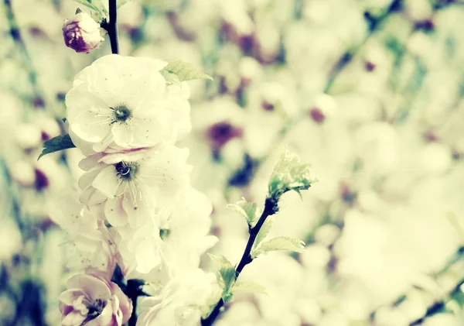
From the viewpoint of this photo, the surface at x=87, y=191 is 17.8 centimeters away.
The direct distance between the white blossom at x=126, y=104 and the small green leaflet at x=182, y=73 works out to 1.9 centimeters.
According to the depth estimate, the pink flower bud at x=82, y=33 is 17.3 centimeters from the camera.
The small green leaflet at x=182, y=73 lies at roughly 18.4 centimeters from the camera.
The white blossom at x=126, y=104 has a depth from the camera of 18.2 centimeters.
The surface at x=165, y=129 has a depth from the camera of 17.6 centimeters.
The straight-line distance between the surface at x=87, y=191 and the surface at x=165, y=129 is 2.9 centimeters.
